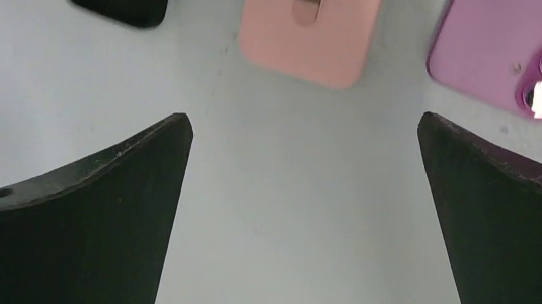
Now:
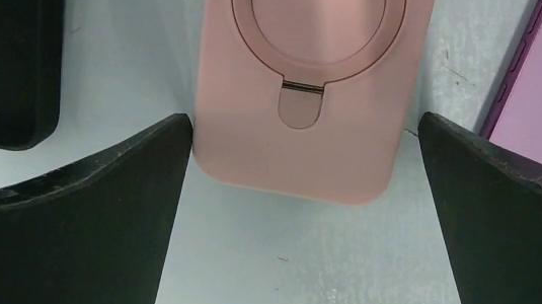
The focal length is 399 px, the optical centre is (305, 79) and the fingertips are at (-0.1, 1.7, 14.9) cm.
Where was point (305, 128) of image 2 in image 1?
[308, 27]
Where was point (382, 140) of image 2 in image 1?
[356, 41]
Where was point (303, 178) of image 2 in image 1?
[304, 67]
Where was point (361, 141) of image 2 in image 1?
[342, 42]
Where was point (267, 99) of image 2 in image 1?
[285, 5]
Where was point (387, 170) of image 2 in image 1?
[359, 65]
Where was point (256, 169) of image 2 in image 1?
[275, 56]
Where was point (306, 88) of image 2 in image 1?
out of view
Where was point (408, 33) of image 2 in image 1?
out of view
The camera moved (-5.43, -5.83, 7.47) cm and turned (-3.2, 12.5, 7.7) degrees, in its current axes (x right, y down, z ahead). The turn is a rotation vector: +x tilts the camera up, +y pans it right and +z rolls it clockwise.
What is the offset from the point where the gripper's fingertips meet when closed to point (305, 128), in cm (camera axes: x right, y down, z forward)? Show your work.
Match in image 1: (308, 27)
Lens distortion: small
With the camera's turn undone = (308, 27) rotated by (3.2, -12.5, -7.7) degrees = (211, 9)
Shift in y = 9 - 128 = -119 px
Pixels from centre = 9 - 79 = -70 px
Depth = (focal length * move down - pixels from centre * move ahead) / shift = (399 * (-5.83) - (-70) * 7.47) / (-119) = (-2326.17 - (-522.9)) / (-119) = -1803.27 / (-119) = 15.2 cm
Right of the camera = (x - centre x) * depth / focal length = (305 - 305) * 15.2 / 399 = 0.0 cm
Down from the camera = (y - centre y) * depth / focal length = (128 - 79) * 15.2 / 399 = 1.9 cm
From the fingertips = (right, down, depth) - fingertips = (0.0, 1.9, 15.2) - (-0.1, 1.7, 14.9) = (0.1, 0.2, 0.3) cm
Between the fingers? yes
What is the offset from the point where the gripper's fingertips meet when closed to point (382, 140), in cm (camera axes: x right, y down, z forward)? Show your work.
Match in image 1: (356, 41)
Lens distortion: small
With the camera's turn undone = (356, 41) rotated by (3.2, -12.5, -7.7) degrees = (262, 18)
Shift in y = 18 - 140 = -122 px
Pixels from centre = 18 - 79 = -61 px
Depth = (focal length * move down - pixels from centre * move ahead) / shift = (399 * (-5.83) - (-61) * 7.47) / (-122) = (-2326.17 - (-455.67)) / (-122) = -1870.5 / (-122) = 15.3 cm
Right of the camera = (x - centre x) * depth / focal length = (382 - 305) * 15.3 / 399 = 3.0 cm
Down from the camera = (y - centre y) * depth / focal length = (140 - 79) * 15.3 / 399 = 2.3 cm
From the fingertips = (right, down, depth) - fingertips = (3.0, 2.3, 15.3) - (-0.1, 1.7, 14.9) = (3.1, 0.6, 0.4) cm
Between the fingers? maybe
